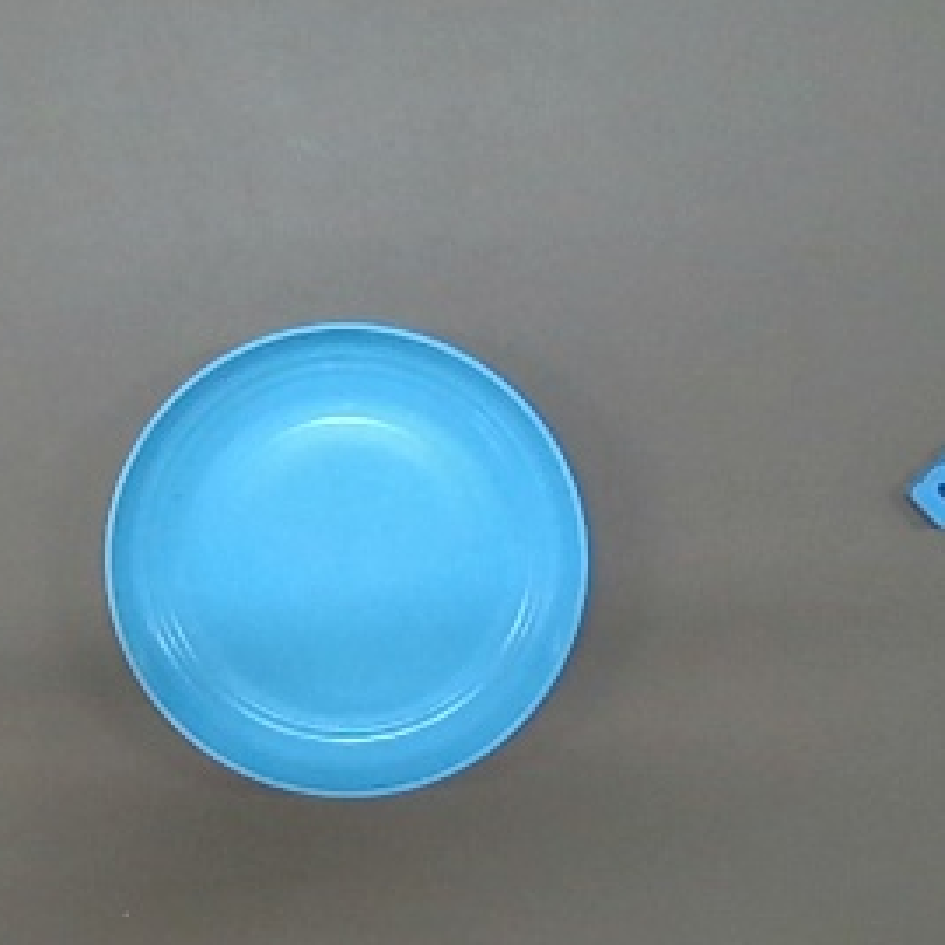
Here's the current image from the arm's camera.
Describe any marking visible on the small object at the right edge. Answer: It has a dark spot, cut off by the edge of the photo.
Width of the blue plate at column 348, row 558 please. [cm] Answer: 19.7 cm
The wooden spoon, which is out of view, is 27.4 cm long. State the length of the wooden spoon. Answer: 27.4 cm
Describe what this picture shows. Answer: A round, shiny blue plate sits on a plain grey-brown surface, with the corner of a small blue object poking in at the right edge.
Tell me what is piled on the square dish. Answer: The dish is round rather than square, and it's empty.
